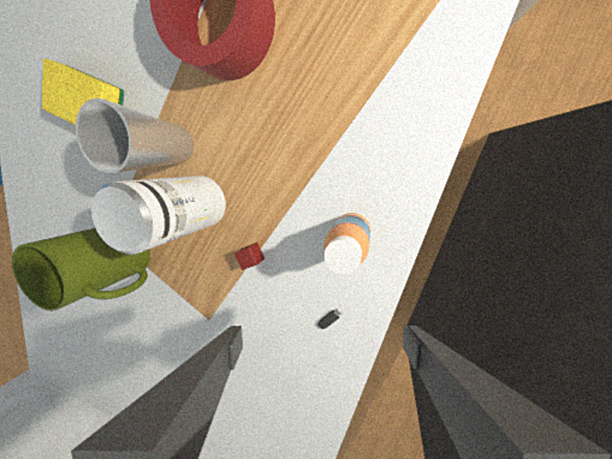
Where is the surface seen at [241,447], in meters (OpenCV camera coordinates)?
(-0.113, 0.379, 0.440)

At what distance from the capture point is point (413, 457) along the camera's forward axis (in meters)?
1.20

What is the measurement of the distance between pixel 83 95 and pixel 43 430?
610 mm

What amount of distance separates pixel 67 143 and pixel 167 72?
207 mm

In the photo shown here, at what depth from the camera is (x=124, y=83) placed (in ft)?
1.07

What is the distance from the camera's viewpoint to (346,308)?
0.32m

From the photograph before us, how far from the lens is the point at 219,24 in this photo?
0.909 ft

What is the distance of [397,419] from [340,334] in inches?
46.49

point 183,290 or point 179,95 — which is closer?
point 179,95

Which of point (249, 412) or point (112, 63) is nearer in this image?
point (112, 63)

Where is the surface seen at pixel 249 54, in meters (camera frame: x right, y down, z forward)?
(-0.056, -0.174, 0.252)

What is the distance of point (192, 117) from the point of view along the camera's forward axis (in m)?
0.31

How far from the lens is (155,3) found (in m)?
0.24

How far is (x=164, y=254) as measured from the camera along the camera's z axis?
377 mm

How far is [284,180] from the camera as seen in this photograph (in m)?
0.30

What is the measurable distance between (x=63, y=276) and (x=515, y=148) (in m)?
0.89

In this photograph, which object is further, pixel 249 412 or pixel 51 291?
pixel 249 412
